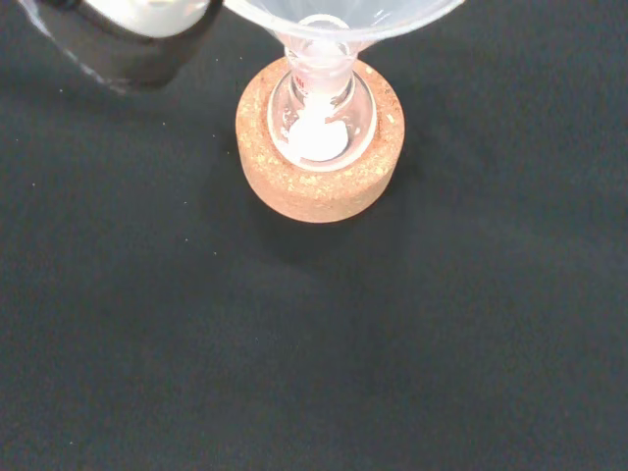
Next: depth of pixel (28, 120) minus depth of pixel (195, 443). Give it in millimeters. Answer in JSON.
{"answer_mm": 48}
how far away is pixel (219, 86) from the camera in this shot
Give it in millimeters. Answer in JSON.
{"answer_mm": 317}
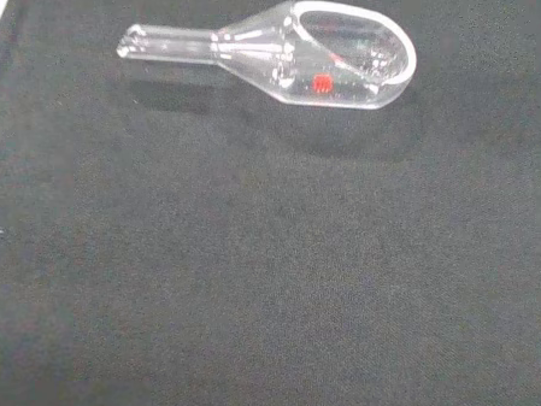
how far away is pixel (201, 65) from the camera in this shot
Give it in millimeters. Answer in JSON.
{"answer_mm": 289}
